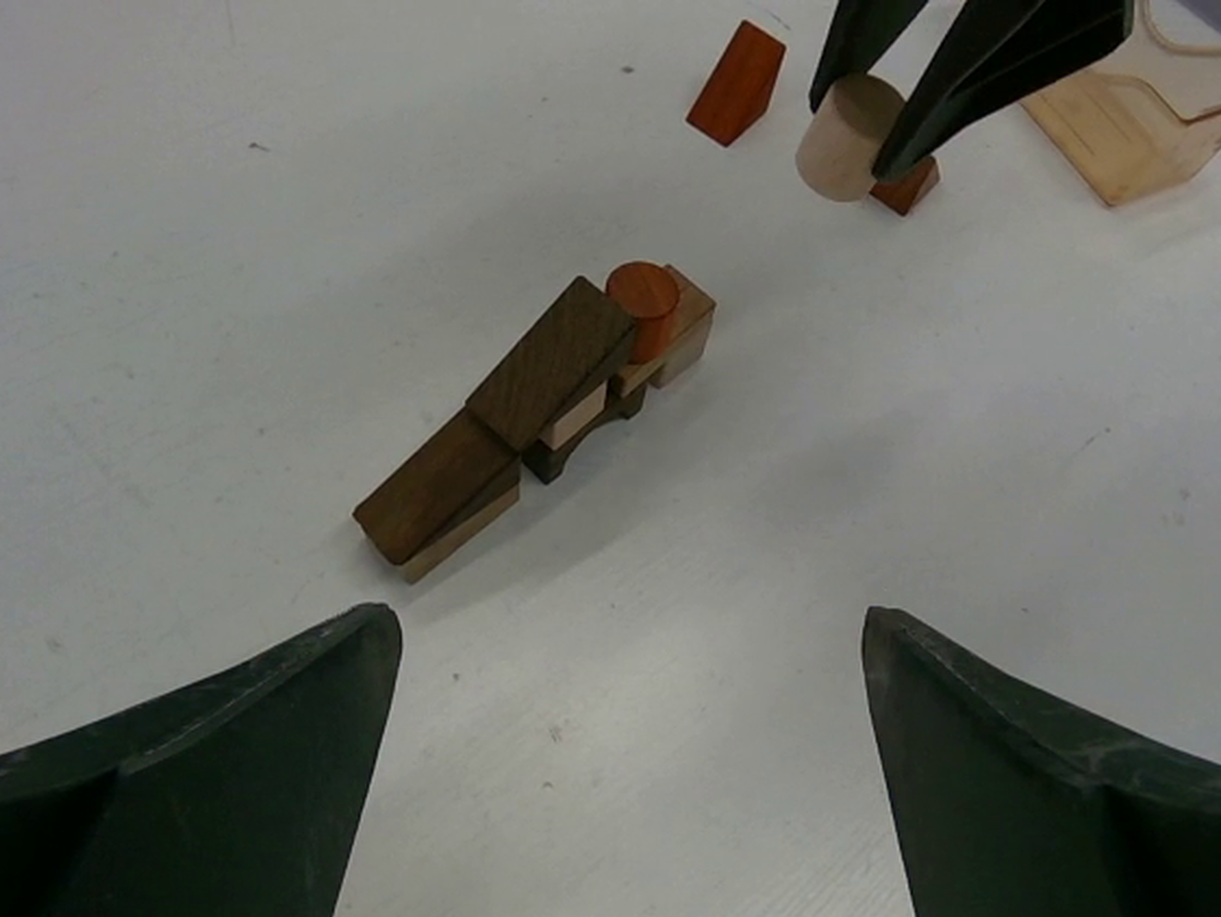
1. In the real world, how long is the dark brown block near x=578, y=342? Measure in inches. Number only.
2.5
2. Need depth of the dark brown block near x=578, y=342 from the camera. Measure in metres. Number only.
0.313
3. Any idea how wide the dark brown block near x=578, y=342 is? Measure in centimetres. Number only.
3.1
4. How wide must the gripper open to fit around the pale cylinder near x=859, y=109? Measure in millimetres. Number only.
25
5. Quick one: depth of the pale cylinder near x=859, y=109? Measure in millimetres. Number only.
273
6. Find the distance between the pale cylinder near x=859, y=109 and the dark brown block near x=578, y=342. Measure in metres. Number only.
0.122
